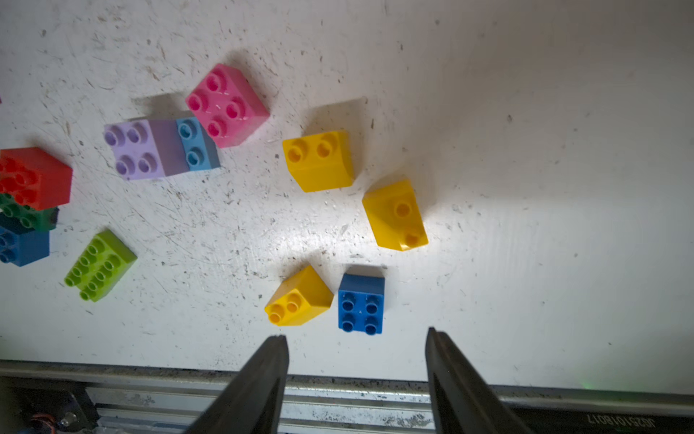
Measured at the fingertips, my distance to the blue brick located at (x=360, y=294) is 7 cm.
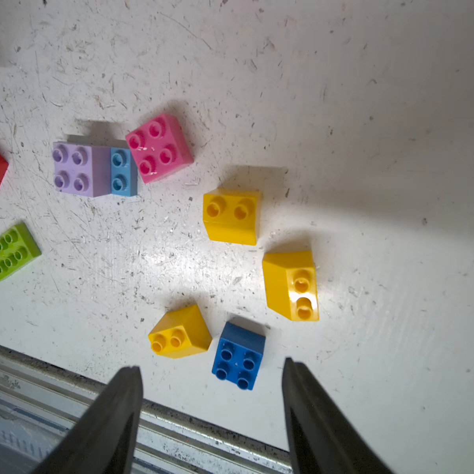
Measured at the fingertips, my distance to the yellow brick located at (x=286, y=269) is 8 cm.
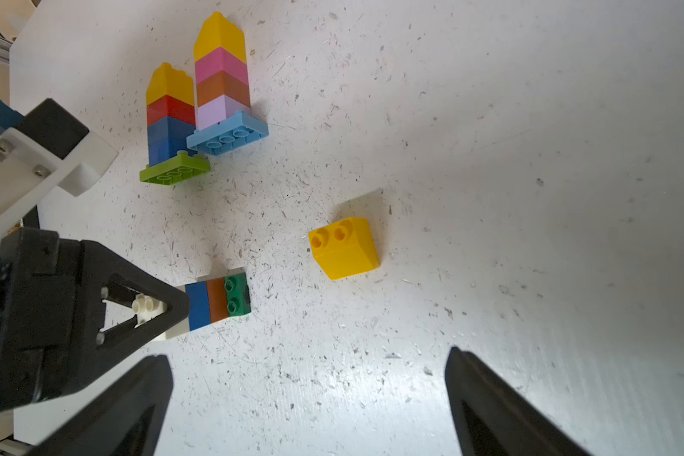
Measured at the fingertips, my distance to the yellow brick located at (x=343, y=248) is 9 cm.
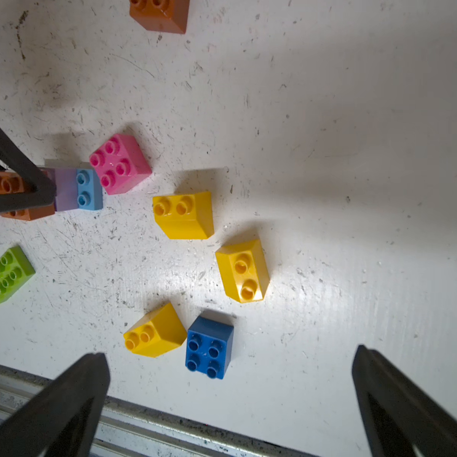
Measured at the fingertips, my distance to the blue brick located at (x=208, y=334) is 10 cm.
